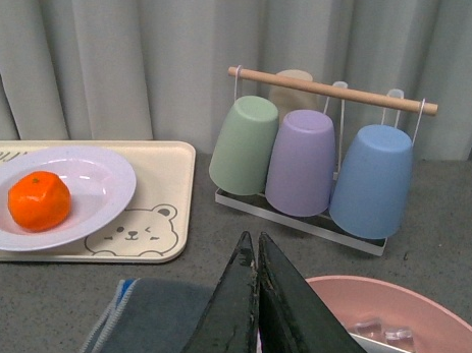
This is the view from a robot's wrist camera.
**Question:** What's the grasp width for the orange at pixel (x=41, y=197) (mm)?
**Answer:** About 71 mm

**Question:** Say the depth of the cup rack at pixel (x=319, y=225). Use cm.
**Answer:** About 51.2 cm

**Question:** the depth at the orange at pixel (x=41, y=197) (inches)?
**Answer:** About 19.4 in

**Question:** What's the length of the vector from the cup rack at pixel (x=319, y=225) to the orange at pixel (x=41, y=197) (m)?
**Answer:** About 0.346 m

